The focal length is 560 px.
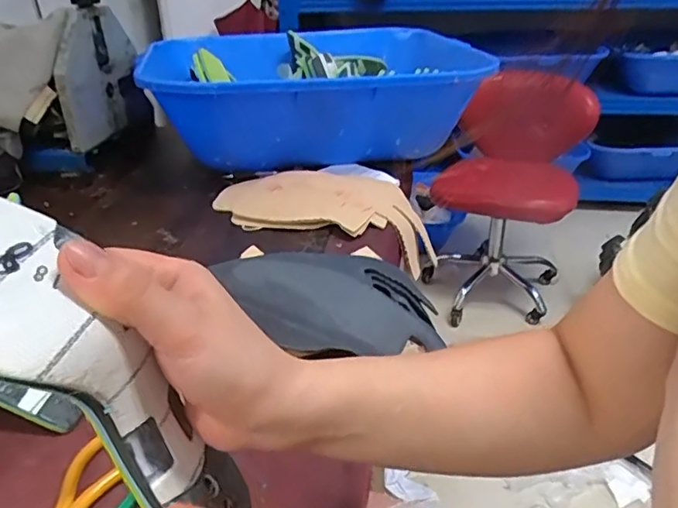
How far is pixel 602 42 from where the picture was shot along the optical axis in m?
2.11

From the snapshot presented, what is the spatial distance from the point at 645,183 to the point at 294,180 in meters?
1.81

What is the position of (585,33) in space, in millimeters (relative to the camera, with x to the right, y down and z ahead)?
(931, -832, 2121)

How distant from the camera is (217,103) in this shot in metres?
0.79

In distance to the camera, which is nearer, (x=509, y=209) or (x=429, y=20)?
(x=509, y=209)

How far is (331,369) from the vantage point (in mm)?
280

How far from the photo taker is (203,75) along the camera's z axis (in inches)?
37.51

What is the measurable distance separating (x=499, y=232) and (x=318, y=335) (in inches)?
53.15

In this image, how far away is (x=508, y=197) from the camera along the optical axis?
5.313 feet

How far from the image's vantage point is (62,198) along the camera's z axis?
89.9 centimetres

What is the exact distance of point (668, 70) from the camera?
2.02 m

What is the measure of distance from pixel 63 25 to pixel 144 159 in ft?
0.81

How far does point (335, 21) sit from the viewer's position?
2123 millimetres

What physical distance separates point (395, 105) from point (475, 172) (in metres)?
0.90

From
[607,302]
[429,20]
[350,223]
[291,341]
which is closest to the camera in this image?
[607,302]

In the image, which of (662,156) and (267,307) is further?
(662,156)

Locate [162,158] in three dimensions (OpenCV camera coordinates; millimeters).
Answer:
(-334, -182, 1066)

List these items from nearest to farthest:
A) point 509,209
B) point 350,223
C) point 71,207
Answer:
point 350,223 < point 71,207 < point 509,209

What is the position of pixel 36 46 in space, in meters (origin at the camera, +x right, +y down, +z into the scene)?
(-0.433, -0.297, 0.805)

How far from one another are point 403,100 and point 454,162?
1028 millimetres

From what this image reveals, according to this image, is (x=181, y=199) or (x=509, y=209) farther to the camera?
(x=509, y=209)

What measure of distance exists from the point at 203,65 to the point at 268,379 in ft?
2.70

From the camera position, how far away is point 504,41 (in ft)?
7.05
